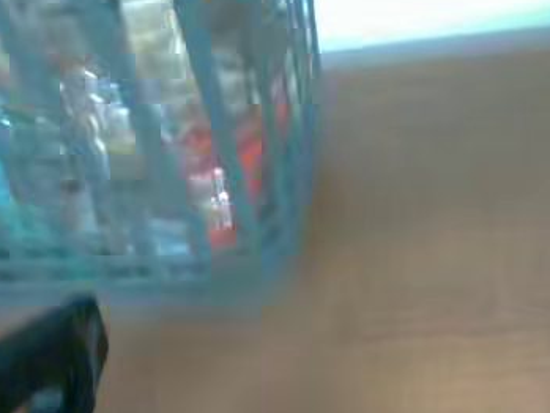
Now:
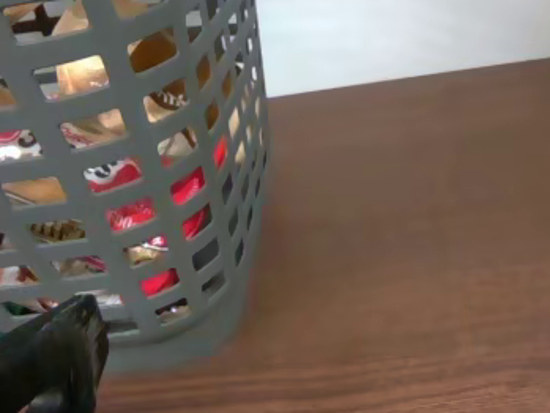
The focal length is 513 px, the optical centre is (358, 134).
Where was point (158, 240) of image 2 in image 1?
[224, 195]
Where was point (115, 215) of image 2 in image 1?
[184, 171]
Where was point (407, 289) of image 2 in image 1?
[451, 249]
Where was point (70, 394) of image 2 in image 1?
on the gripper
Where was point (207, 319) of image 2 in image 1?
[265, 265]
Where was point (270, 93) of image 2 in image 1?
[317, 50]
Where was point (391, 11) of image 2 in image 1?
out of view
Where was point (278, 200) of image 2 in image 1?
[326, 157]
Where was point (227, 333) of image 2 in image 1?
[281, 281]
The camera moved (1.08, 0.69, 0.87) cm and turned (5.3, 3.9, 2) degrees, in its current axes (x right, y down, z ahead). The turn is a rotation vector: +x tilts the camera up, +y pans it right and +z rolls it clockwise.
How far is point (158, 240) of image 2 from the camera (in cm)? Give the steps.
In image 1: (224, 195)
Lens distortion: small
Corrected for the turn = (224, 195) rotated by (-5.3, -3.9, -2) degrees = (187, 251)
Parallax in x = 187 - 158 = 29 px
Pixels from centre = 187 - 358 = -171 px
Depth = (focal length * move right - pixels from centre * move ahead) / parallax = (513 * 1.08 - (-171) * 0.87) / 29 = (554.04 - (-148.77)) / 29 = 702.81 / 29 = 24.2 cm
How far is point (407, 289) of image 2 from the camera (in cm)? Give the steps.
In image 1: (451, 249)
Lens distortion: small
Corrected for the turn = (451, 249) rotated by (-5.3, -3.9, -2) degrees = (422, 296)
Parallax in x = 422 - 407 = 15 px
Pixels from centre = 422 - 358 = 64 px
Depth = (focal length * move right - pixels from centre * move ahead) / parallax = (513 * 1.08 - 64 * 0.87) / 15 = (554.04 - 55.68) / 15 = 498.36 / 15 = 33.2 cm
